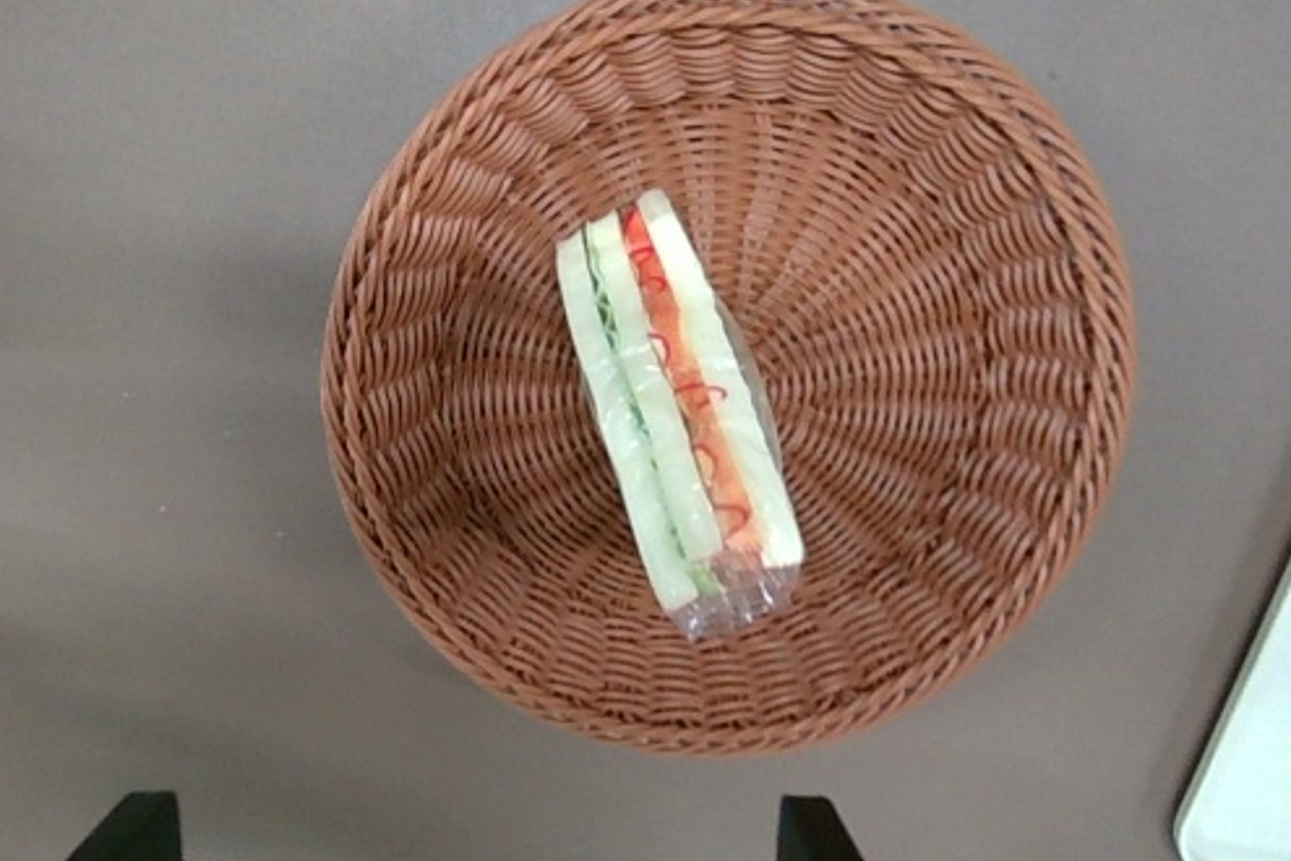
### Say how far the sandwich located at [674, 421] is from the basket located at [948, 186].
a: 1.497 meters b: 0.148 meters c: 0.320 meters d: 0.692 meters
b

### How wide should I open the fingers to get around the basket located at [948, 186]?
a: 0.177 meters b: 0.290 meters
b

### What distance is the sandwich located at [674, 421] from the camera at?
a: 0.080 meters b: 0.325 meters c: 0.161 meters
b

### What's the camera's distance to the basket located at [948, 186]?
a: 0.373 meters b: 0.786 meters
a

